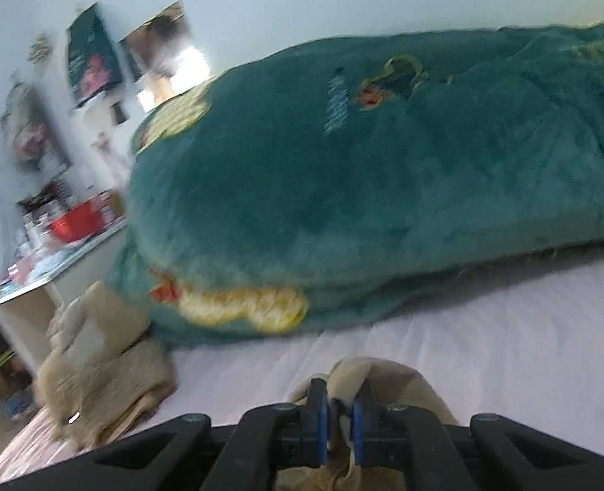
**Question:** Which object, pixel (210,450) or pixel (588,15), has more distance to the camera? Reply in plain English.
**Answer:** Farther: pixel (588,15)

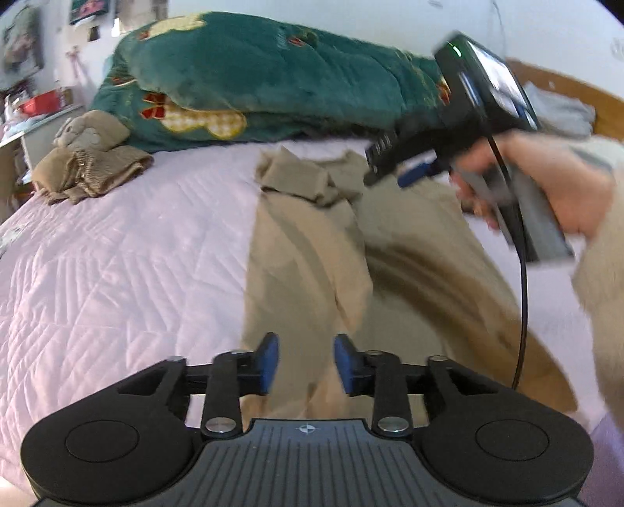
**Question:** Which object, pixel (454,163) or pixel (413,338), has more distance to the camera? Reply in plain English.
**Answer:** Farther: pixel (413,338)

